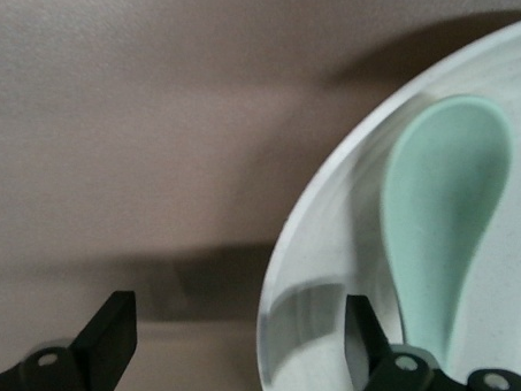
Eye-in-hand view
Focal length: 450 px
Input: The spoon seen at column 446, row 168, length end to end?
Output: Best guess, 7.2 centimetres.
